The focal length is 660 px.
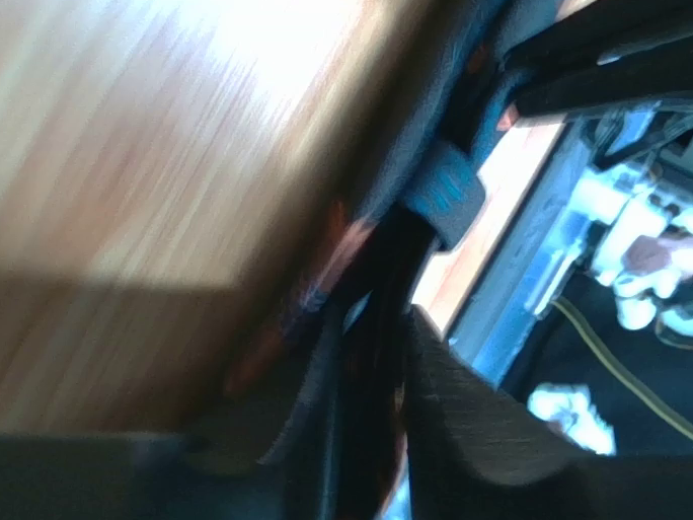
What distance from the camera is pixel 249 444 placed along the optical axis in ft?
0.239

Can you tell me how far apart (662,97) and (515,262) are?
285 mm

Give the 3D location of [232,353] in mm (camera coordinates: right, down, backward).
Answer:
(-21, 17, -121)

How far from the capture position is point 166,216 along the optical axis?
0.271ft

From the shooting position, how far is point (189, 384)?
0.113 metres

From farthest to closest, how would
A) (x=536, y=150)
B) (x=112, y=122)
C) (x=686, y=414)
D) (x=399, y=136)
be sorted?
(x=686, y=414) → (x=536, y=150) → (x=399, y=136) → (x=112, y=122)

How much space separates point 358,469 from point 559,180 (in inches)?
11.11

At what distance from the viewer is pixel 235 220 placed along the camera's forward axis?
9.8cm

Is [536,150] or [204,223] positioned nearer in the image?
[204,223]

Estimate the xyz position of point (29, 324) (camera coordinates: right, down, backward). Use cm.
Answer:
(-3.4, 0.7, -7.2)

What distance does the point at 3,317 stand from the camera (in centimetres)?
6.9

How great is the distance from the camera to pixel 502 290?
0.396 metres

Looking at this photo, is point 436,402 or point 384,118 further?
point 384,118

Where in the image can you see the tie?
[445, 186]

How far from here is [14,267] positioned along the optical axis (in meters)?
0.066

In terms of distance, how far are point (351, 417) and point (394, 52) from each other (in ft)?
0.224

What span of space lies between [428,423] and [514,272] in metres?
0.330

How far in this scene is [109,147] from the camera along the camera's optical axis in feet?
0.224
